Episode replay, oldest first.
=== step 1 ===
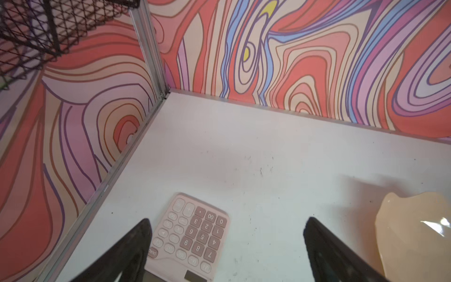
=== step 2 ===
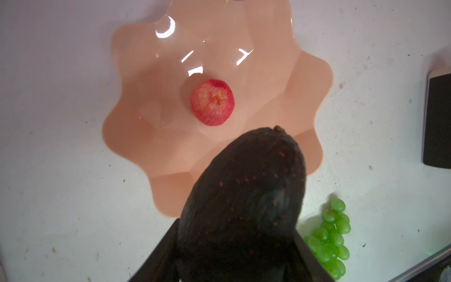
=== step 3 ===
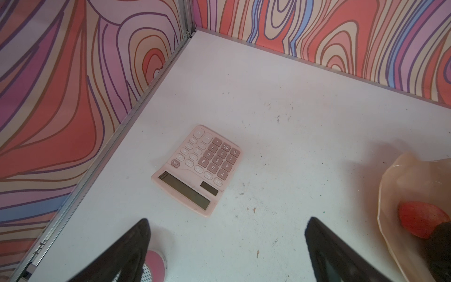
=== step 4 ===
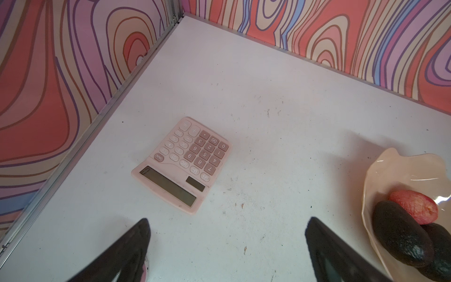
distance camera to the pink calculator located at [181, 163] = 11 inches
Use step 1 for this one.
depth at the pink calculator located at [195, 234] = 11 inches
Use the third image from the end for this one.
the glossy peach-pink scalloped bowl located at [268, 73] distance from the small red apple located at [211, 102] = 4 inches
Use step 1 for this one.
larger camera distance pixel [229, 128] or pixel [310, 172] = Pixel [229, 128]
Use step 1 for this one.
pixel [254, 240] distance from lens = 11 inches
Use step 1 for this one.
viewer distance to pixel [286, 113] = 20 inches
